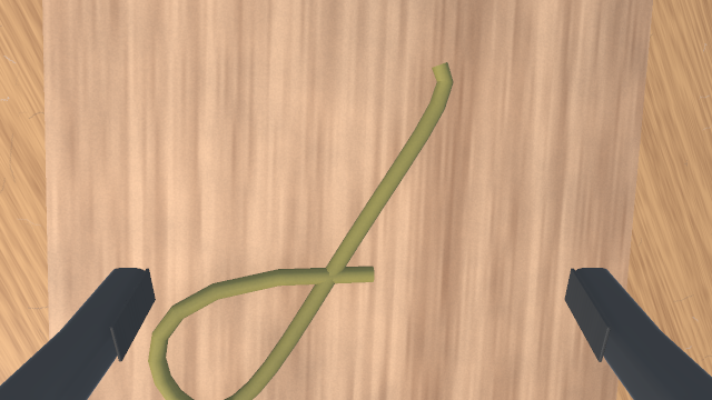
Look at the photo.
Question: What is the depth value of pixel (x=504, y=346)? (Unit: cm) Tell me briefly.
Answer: About 23.3 cm.

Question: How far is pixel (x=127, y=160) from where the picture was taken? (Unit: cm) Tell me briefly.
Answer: 19.8 cm from the camera.

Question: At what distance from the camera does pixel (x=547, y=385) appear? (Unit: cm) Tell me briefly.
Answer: Roughly 23.8 cm.

